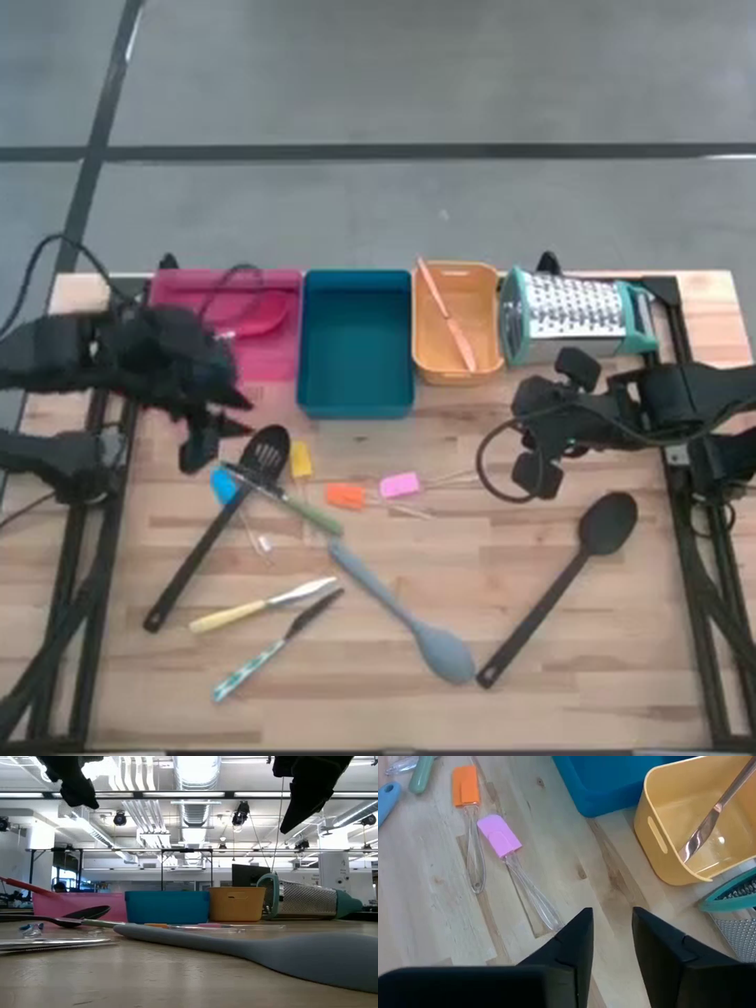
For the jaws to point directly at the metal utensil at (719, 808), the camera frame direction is up.
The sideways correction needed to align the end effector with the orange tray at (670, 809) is 10 cm to the right.
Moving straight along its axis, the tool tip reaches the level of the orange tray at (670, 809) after 26 cm.
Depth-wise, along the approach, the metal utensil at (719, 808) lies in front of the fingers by 22 cm.
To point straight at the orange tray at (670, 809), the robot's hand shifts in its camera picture up.
